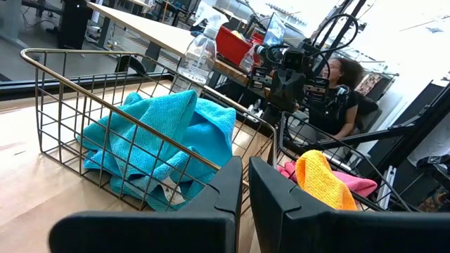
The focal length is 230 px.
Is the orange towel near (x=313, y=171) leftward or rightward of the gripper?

right

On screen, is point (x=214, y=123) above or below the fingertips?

Above.

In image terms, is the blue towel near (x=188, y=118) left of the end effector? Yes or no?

Yes.

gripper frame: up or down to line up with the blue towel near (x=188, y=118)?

down

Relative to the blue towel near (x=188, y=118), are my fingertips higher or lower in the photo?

Lower.

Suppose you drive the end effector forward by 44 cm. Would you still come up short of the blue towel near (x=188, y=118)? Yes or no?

No.

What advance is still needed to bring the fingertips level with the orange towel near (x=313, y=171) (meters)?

0.097

